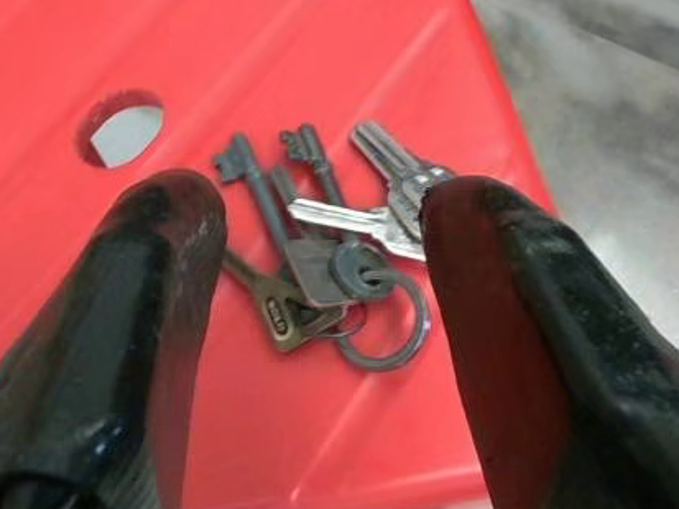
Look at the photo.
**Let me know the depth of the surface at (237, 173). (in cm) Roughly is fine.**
21 cm or so.

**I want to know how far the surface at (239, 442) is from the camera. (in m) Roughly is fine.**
Depth: 0.18 m.

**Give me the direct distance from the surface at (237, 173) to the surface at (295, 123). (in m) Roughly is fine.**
approx 0.03 m

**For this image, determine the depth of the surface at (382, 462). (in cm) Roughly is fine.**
17 cm, roughly.

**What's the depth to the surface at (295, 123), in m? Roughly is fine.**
It's about 0.22 m away.

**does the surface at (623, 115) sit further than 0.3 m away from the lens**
yes

